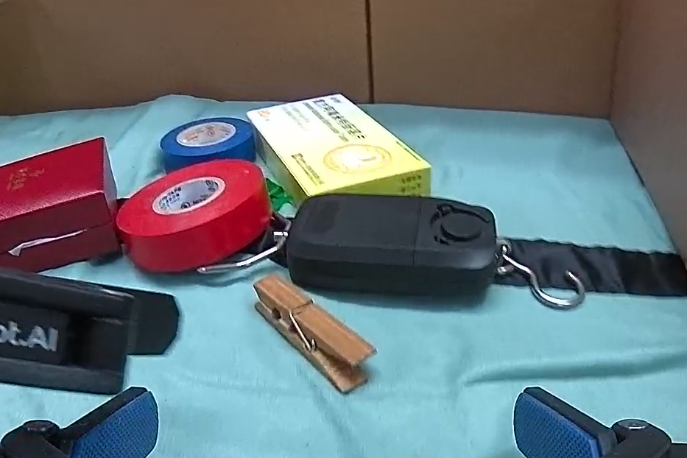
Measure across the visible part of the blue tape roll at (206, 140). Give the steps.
Actual span ≈ 5.7 cm
Opposite edges: (161, 148), (255, 136)
Span in the image = √((255 - 161)² + (148 - 136)²) = 95 px
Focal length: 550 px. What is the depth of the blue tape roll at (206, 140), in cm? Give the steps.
Depth = focal length · actual span / span in the image = 550 · 5.7 / 95 = 33.0 cm
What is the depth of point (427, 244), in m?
0.21
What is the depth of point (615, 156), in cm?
31.7
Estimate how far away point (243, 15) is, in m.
0.36
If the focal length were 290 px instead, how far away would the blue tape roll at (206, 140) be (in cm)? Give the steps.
Depth = focal length · actual span / span in the image = 290 · 5.7 / 95 = 17.4 cm
